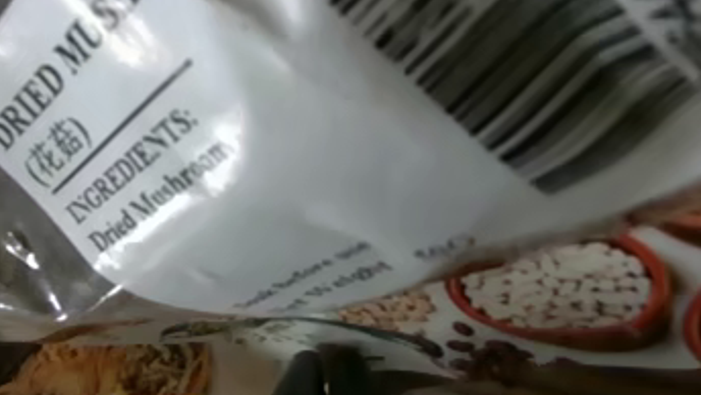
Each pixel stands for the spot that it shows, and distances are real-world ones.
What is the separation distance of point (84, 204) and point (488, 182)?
44mm

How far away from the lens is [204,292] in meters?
0.08

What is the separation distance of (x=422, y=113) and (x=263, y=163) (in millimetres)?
16

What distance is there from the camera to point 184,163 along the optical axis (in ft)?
0.22

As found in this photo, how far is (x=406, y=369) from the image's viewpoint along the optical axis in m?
0.10

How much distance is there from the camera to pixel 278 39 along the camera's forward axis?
0.198 feet

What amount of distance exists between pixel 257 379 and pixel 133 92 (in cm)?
6.6

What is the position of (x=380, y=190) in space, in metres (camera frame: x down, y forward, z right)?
(-0.001, 0.066, 0.003)

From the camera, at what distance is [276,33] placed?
60 millimetres

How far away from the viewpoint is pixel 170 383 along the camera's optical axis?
11.9 centimetres

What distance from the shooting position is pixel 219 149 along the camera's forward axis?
6.6 cm

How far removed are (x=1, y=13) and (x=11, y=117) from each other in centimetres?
1.1

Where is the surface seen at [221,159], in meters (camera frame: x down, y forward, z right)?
(-0.004, 0.066, -0.013)

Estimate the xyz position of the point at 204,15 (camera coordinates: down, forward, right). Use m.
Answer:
(-0.017, 0.061, -0.014)

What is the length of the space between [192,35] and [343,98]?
0.02 meters

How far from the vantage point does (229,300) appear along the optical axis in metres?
0.08

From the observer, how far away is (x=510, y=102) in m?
0.06

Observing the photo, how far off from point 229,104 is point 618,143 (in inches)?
1.45
